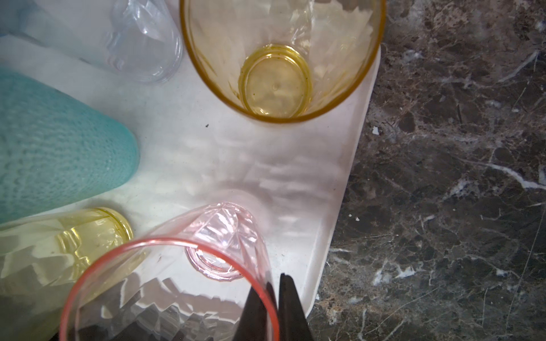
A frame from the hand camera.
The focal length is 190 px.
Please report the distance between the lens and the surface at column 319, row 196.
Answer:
17.7 centimetres.
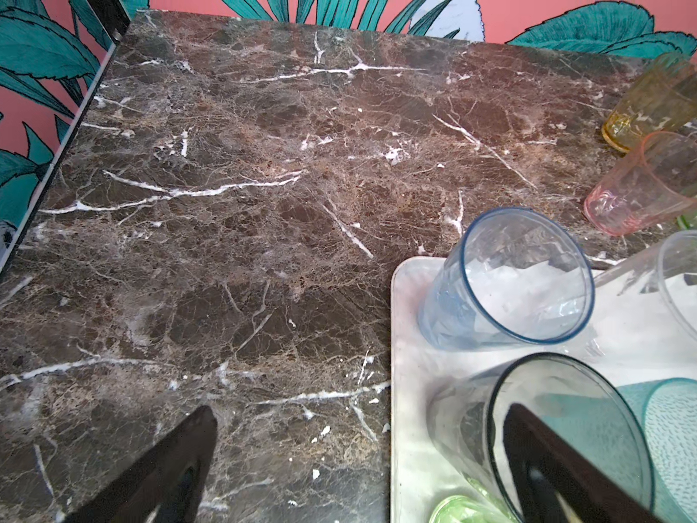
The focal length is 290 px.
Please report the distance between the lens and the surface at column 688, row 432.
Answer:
17.0 centimetres.
